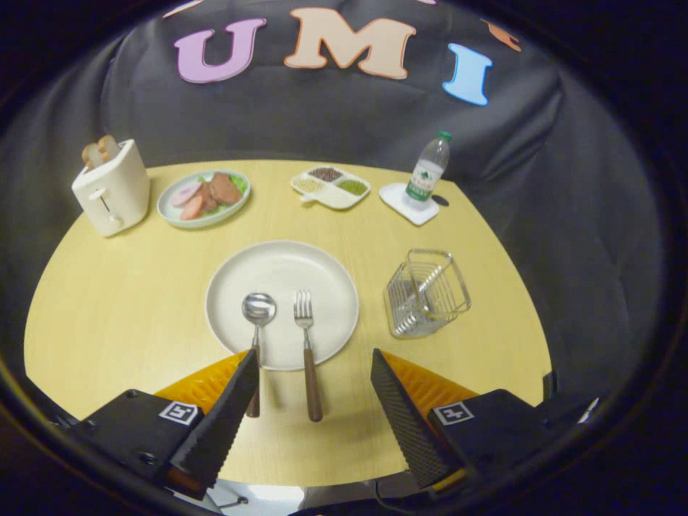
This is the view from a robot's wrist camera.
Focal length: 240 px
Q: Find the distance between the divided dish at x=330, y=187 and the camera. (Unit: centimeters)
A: 50.8 centimeters
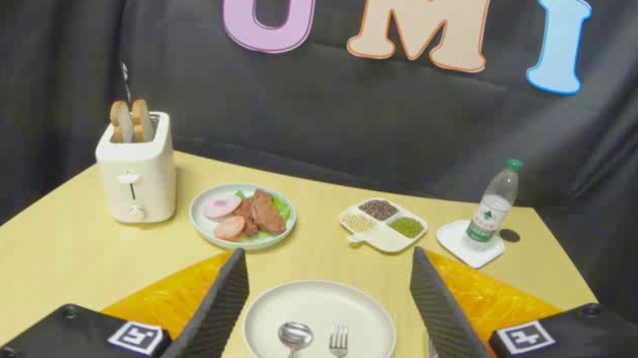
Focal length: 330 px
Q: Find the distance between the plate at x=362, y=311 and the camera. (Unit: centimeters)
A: 45.7 centimeters
